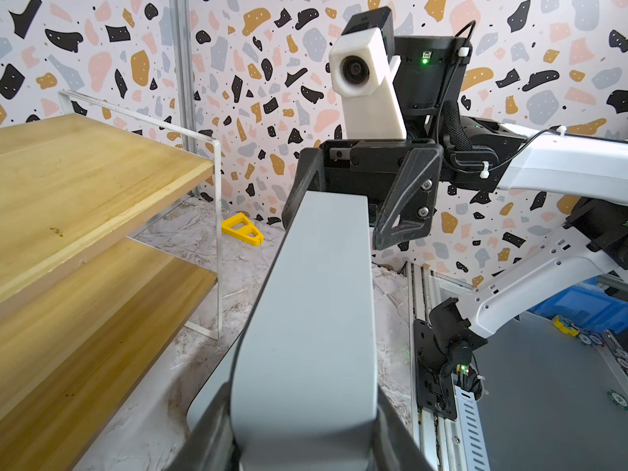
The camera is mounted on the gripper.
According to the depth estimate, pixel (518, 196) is 659 millimetres from the camera.
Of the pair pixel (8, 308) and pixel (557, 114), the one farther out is pixel (557, 114).
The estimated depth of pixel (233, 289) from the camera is 583 millimetres.
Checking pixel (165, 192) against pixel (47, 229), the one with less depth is pixel (47, 229).
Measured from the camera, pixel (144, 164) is 258 millimetres away.
